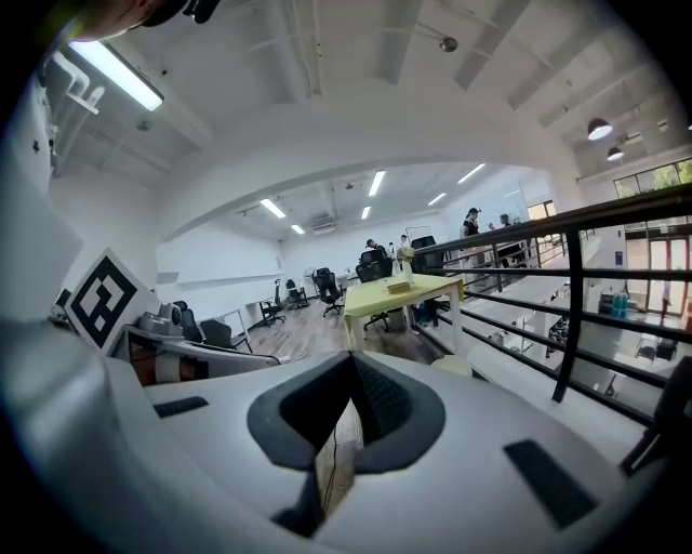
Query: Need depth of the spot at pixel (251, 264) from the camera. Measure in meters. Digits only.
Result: 4.758
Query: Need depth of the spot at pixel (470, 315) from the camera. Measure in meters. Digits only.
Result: 1.075
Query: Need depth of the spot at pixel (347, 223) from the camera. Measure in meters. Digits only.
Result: 5.533
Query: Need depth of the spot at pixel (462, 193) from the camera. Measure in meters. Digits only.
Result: 4.798
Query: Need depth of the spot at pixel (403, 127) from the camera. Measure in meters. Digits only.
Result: 1.582
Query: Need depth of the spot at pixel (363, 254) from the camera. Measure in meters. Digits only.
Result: 2.158
